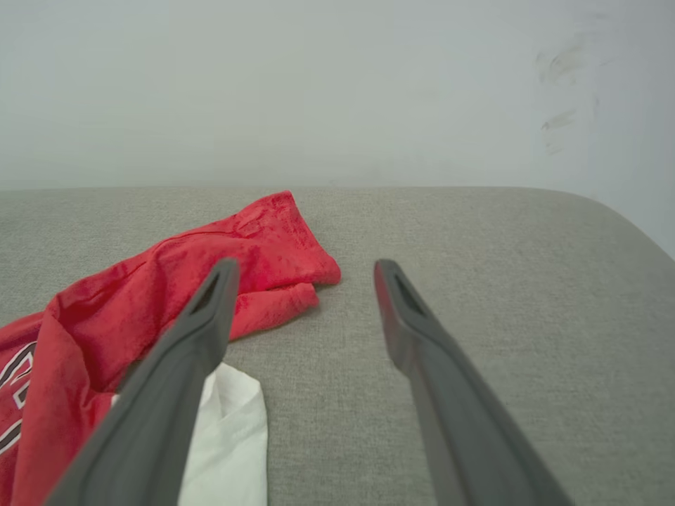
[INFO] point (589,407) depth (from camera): 21.2 cm
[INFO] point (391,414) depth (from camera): 19.9 cm
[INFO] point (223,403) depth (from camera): 19.2 cm
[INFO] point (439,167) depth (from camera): 61.0 cm
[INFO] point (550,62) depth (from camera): 51.3 cm
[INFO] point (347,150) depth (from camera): 58.7 cm
